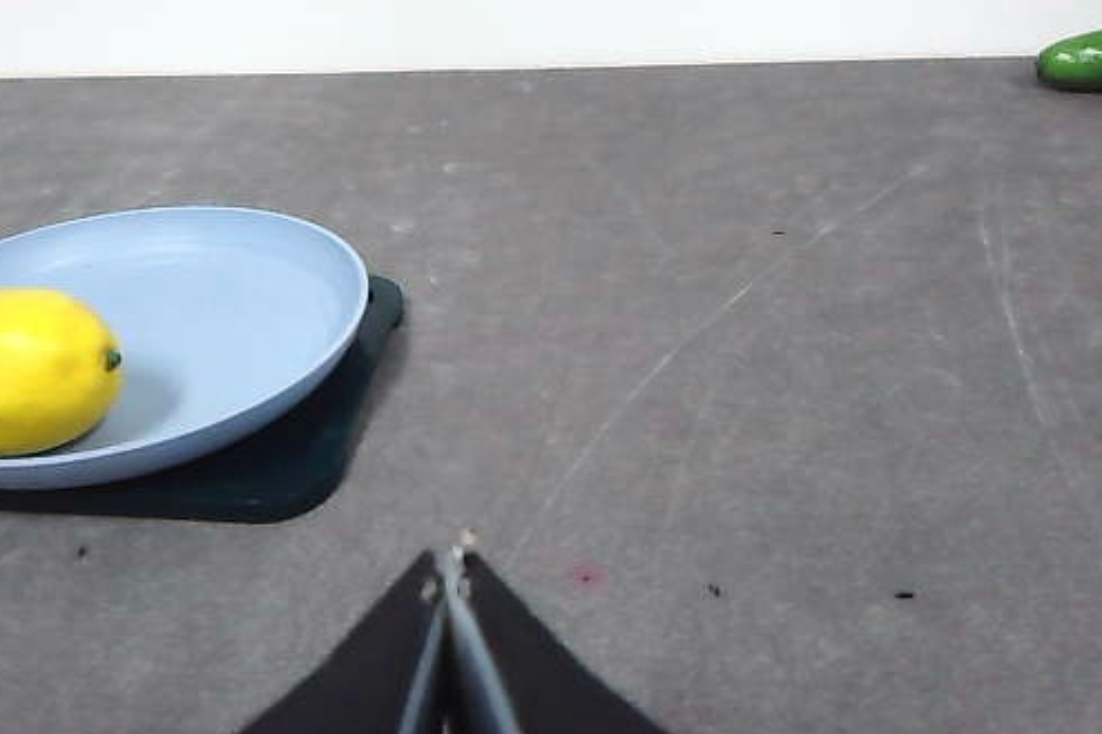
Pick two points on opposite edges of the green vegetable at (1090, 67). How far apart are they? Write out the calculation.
Real size ≈ 3.6 cm
Edge pixels: (1090, 32), (1090, 90)
Size in the image = 90 − 32 = 58 px
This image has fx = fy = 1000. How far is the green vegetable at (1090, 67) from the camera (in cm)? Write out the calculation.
Depth = focal length × real size / size in the image = 1000 × 3.6 / 58 = 62.1 cm
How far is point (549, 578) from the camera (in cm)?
30.3
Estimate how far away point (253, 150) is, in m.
0.629
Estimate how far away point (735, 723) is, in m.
0.257
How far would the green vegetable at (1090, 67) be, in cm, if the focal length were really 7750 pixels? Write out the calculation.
Depth = focal length × real size / size in the image = 7750 × 3.6 / 58 = 481.0 cm
